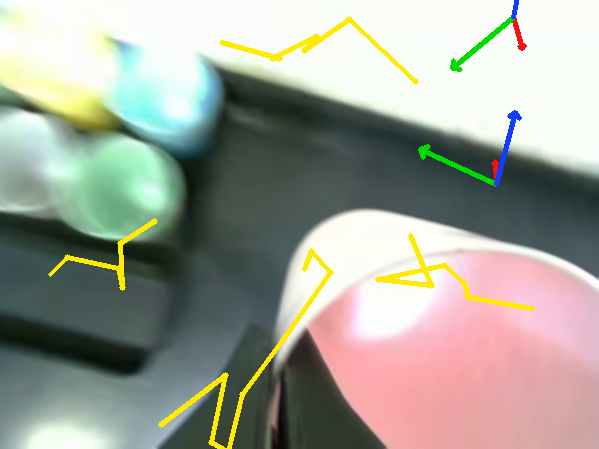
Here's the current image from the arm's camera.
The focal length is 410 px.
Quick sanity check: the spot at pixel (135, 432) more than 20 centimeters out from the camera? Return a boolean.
True
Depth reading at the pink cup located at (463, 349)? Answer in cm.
14.4 centimeters
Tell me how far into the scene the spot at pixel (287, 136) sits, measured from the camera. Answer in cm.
41.3 centimeters
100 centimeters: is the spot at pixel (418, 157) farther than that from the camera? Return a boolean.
False
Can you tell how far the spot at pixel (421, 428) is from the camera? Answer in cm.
13.3 centimeters
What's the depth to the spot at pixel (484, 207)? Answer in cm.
44.5 centimeters
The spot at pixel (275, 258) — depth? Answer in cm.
38.4 centimeters
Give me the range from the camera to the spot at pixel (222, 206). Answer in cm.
38.3 centimeters
